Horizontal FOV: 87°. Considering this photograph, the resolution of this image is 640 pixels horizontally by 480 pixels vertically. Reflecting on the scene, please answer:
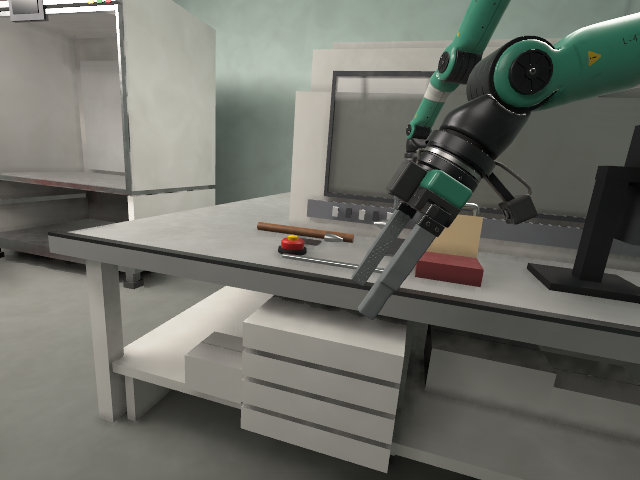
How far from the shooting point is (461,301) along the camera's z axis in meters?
0.80

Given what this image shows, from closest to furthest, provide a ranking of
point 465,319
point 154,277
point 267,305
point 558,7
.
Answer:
1. point 465,319
2. point 267,305
3. point 154,277
4. point 558,7

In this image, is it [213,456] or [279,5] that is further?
[279,5]

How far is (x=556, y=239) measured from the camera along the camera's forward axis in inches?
50.62

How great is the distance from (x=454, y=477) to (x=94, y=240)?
1.49 metres

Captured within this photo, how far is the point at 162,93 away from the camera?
8.518 feet

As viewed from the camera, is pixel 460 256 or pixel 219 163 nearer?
pixel 460 256

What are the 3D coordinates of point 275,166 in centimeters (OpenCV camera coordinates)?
(-56.9, -94.0, 430.3)

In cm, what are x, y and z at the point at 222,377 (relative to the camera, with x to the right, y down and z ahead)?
(-32.8, 46.3, 113.1)

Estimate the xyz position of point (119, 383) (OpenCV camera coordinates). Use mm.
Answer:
(-802, 574, 1345)

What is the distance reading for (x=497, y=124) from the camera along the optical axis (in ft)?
0.96

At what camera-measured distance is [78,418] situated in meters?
1.35

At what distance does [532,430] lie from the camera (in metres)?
1.11

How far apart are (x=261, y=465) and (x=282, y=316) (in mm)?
642

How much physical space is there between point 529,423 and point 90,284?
161.6 centimetres

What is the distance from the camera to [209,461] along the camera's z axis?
3.950ft

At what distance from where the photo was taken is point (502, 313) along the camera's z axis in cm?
78.1

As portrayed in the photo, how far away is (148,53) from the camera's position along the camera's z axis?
7.940 feet

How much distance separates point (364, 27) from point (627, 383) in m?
3.83

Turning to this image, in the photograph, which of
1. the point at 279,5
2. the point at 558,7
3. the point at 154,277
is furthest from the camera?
the point at 279,5

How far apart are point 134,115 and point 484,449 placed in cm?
272.1

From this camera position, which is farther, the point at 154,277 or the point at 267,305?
the point at 154,277

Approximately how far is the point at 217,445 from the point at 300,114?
1.38m
